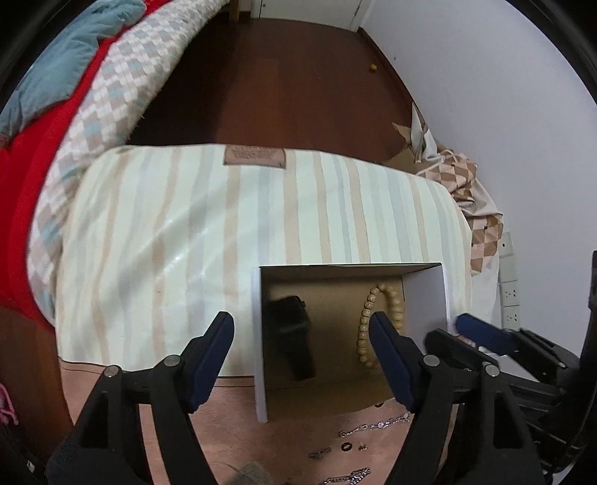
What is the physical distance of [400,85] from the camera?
1.014m

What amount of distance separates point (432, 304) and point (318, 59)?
57.41 inches

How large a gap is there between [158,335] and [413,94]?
4.813 ft

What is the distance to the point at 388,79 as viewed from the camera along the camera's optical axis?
3.586 feet

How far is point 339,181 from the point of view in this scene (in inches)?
10.52

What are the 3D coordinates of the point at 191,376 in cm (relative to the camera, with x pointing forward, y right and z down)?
(6.7, -3.9, 4.4)

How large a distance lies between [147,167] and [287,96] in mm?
892

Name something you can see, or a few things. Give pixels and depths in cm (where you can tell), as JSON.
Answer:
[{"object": "dark brown wooden floor", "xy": [283, 74], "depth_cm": 90.6}, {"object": "red blanket", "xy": [33, 149]}, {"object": "black wristwatch", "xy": [293, 335], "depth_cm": 17.6}, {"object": "white wall", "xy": [485, 93]}]

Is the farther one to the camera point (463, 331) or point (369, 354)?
point (369, 354)

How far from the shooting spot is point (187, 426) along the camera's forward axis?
0.144 feet

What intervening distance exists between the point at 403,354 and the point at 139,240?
0.828ft

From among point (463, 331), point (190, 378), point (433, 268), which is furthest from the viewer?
point (433, 268)

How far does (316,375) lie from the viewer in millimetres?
213

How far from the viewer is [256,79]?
86.1 centimetres

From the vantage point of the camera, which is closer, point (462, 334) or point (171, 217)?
point (462, 334)

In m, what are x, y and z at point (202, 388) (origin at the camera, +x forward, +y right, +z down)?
(0.069, -0.037, 0.051)

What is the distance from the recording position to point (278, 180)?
25.0 cm

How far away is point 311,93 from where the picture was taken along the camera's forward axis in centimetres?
90.2
